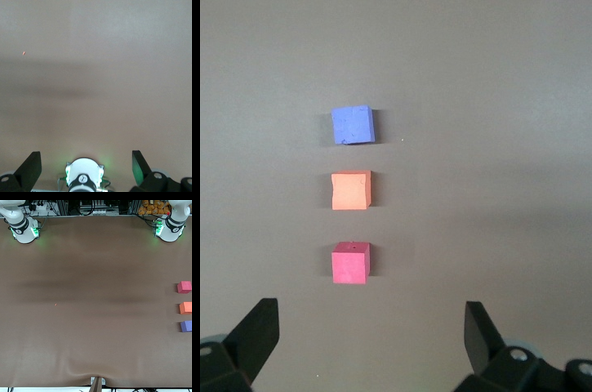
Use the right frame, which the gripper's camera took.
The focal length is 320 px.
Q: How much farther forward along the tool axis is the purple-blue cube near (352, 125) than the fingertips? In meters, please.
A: roughly 0.373m
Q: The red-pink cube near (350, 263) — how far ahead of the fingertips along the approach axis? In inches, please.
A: roughly 15.6in
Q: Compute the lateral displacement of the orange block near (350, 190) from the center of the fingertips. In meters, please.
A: left by 0.061m
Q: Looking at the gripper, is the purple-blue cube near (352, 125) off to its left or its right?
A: left
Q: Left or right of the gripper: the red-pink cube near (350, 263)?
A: left
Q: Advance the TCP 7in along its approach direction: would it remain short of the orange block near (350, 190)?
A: yes
